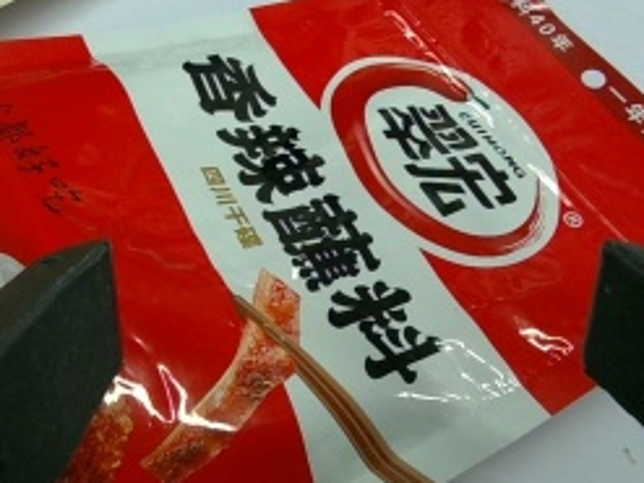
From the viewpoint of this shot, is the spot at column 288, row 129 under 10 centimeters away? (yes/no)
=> No
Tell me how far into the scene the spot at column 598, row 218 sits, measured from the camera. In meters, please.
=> 0.170 meters
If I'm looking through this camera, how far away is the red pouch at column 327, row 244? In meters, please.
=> 0.148 meters
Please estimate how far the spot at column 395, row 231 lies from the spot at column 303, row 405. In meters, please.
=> 0.060 meters
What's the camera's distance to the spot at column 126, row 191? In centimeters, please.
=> 12.8 centimeters
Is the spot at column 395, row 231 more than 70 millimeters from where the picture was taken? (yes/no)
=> Yes
